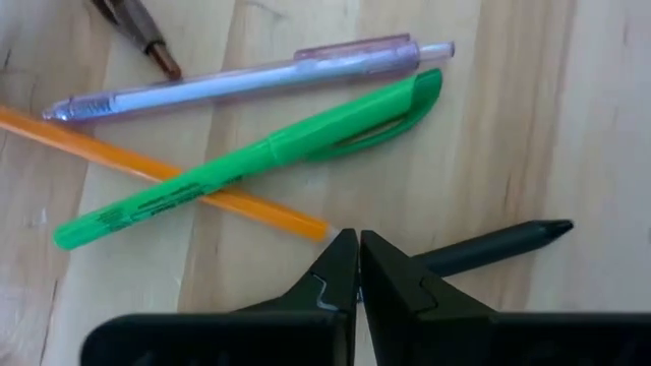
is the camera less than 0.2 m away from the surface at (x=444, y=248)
Yes.
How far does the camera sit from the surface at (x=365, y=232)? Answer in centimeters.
Looks like 10.4 cm.
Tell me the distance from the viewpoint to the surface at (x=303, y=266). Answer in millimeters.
It's 127 mm away.
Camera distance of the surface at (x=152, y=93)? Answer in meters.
Depth: 0.123 m.
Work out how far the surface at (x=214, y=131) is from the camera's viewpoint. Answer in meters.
Maybe 0.129 m.
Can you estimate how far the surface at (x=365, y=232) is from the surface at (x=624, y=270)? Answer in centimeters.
~10.4 cm
